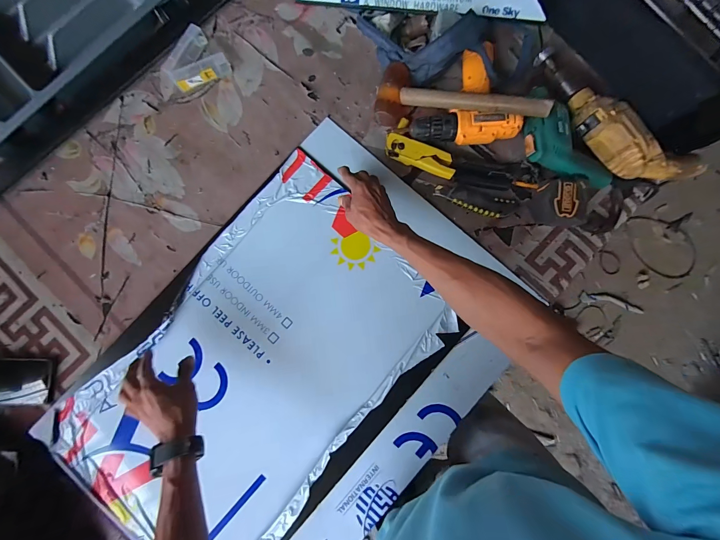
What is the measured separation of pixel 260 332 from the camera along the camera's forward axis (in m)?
0.550

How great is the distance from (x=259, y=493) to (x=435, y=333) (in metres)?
0.412

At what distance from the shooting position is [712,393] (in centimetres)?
120.7

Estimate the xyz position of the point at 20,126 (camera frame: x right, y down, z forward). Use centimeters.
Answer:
(-61.4, -26.0, 56.1)

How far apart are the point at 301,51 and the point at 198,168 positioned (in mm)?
299

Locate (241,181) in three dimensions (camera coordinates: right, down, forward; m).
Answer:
(-0.221, -0.165, 0.580)

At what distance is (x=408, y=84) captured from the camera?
22.20 inches

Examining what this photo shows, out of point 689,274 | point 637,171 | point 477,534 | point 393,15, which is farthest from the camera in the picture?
point 689,274

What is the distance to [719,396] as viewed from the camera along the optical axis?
1.199 metres

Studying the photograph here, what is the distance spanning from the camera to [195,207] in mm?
576

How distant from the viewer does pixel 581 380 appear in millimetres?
238

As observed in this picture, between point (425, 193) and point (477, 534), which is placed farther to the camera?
point (425, 193)

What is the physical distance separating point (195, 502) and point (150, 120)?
2.086 ft

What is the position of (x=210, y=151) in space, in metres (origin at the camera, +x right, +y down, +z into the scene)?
(-0.282, -0.224, 0.586)

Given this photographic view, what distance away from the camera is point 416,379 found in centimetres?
53.6

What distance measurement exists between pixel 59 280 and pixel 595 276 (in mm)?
1683

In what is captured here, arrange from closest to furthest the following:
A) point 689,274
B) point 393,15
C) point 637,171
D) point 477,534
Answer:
point 477,534 < point 637,171 < point 393,15 < point 689,274

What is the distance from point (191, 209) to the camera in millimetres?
577

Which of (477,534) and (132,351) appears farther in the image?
(132,351)

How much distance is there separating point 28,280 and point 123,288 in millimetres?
176

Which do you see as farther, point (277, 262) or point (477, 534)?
point (277, 262)

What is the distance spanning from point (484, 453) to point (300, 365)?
1.099ft

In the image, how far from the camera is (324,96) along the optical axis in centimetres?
59.0
